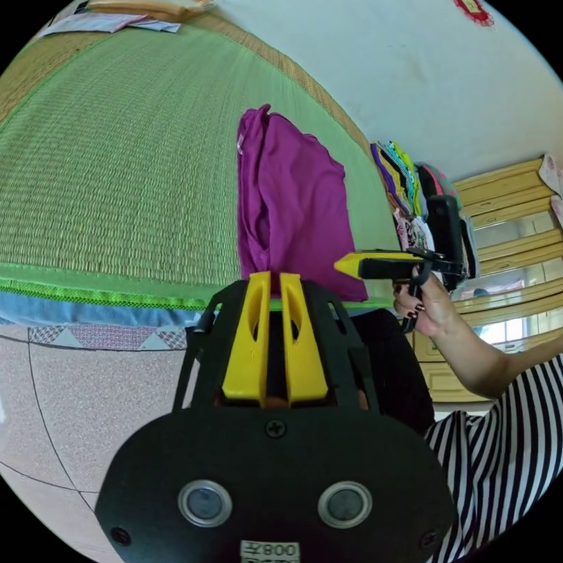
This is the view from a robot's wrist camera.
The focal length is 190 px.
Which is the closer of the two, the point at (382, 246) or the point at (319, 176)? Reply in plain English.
Between the point at (382, 246) and the point at (319, 176), the one closer to the camera is the point at (319, 176).
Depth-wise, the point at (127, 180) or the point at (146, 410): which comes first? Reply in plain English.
Of the point at (127, 180) and the point at (146, 410), the one in front from the camera's view is the point at (127, 180).
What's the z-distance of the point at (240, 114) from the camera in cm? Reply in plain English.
Measured from the camera, the point at (240, 114) is 22.7 centimetres away.
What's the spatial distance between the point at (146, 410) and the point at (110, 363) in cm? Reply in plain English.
A string stretched from the point at (146, 410) to the point at (110, 363) would measure 19.7 centimetres.
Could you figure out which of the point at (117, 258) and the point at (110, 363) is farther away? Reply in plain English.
Between the point at (117, 258) and the point at (110, 363), the object deeper in the scene is the point at (110, 363).
